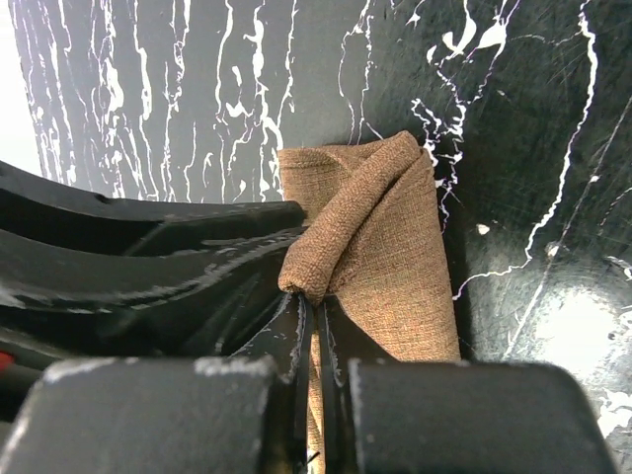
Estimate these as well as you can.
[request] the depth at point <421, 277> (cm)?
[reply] 15.7 cm
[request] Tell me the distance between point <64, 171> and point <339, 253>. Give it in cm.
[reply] 47.1 cm
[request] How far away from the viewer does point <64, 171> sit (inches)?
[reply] 18.2 in
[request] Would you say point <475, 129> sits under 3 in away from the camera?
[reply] no
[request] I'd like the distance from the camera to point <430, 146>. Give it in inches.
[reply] 6.6 in
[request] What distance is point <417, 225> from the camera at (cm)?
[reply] 15.0 cm
